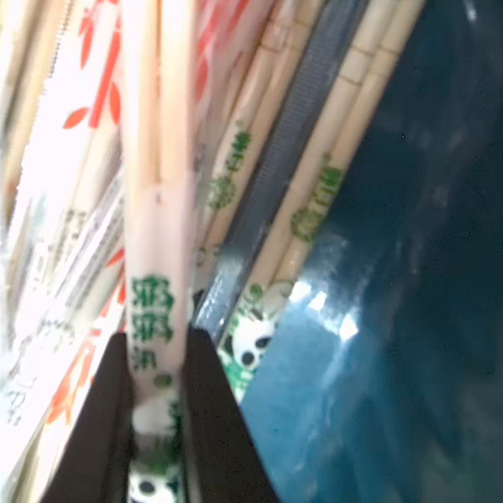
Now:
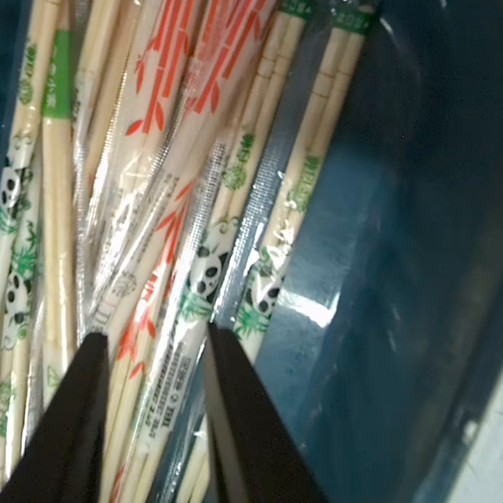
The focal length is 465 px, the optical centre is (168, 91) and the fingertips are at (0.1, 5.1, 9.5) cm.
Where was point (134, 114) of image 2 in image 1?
[77, 98]
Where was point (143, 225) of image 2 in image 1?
[86, 260]
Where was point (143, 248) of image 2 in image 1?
[84, 290]
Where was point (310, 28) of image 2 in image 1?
out of view
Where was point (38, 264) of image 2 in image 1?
out of view
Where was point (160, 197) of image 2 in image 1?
[112, 222]
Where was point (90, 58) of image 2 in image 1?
[10, 11]
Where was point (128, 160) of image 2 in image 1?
[67, 164]
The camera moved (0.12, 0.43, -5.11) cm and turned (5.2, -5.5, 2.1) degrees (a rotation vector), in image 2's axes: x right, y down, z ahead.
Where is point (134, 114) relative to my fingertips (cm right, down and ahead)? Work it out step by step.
In image 1: (77, 98)
Lens distortion: small
Without the rotation = (77, 98) rotated by (-5.2, 5.5, -2.1) degrees = (123, 143)
Shift in y = 143 − 114 = 29 px
Pixels from centre = 143 − 91 = 52 px
Depth = (focal length × move down − pixels from centre × move ahead) / shift = (465 × 0.43 − 52 × (-5.11)) / 29 = (199.95 − (-265.72)) / 29 = 465.67 / 29 = 16.1 cm
Right of the camera = (x − centre x) × depth / focal length = (134 − 168) × 16.1 / 465 = -1.2 cm
Down from the camera = (y − centre y) × depth / focal length = (114 − 91) × 16.1 / 465 = 0.8 cm
Offset = (right, down, depth) − fingertips = (-1.2, 0.8, 16.1) − (0.1, 5.1, 9.5) = (-1.3, -4.3, 6.6) cm
Between the fingers? no
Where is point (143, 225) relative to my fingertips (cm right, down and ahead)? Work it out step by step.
In image 1: (86, 260)
Lens distortion: small
Without the rotation = (86, 260) rotated by (-5.2, 5.5, -2.1) degrees = (136, 309)
Shift in y = 309 − 225 = 84 px
Pixels from centre = 309 − 91 = 218 px
Depth = (focal length × move down − pixels from centre × move ahead) / shift = (465 × 0.43 − 218 × (-5.11)) / 84 = (199.95 − (-1113.98)) / 84 = 1313.93 / 84 = 15.6 cm
Right of the camera ≈ -0.8 cm
Down from the camera ≈ 4.2 cm
Offset = (right, down, depth) − fingertips = (-0.8, 4.2, 15.6) − (0.1, 5.1, 9.5) = (-0.9, -0.9, 6.1) cm
Between the fingers? no
